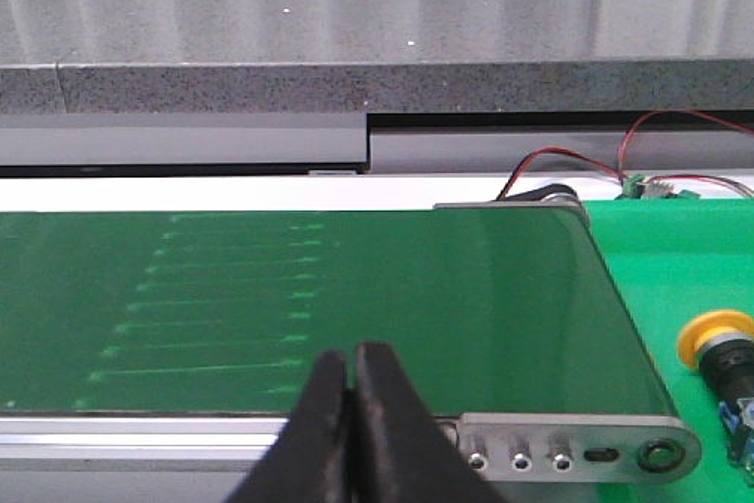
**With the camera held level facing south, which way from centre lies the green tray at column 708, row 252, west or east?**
west

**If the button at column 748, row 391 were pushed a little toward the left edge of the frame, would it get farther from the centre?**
no

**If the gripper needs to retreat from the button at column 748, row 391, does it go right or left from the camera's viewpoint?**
left

